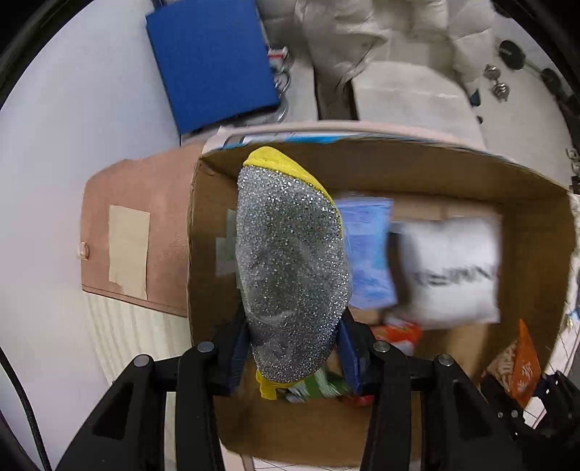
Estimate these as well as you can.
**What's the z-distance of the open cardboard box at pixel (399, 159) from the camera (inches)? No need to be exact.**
about 5 in

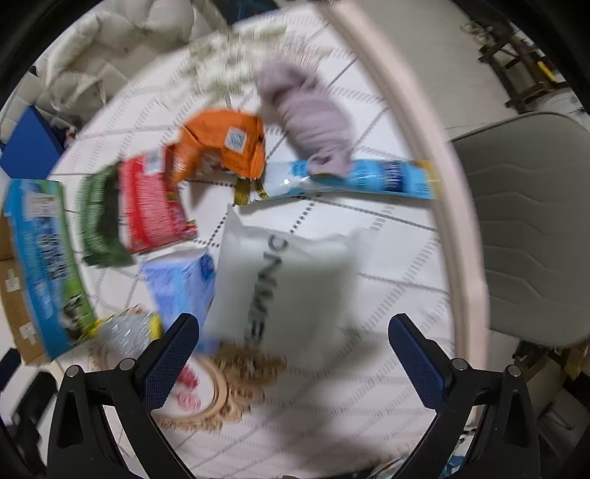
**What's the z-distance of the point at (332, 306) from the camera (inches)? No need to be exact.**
about 8 in

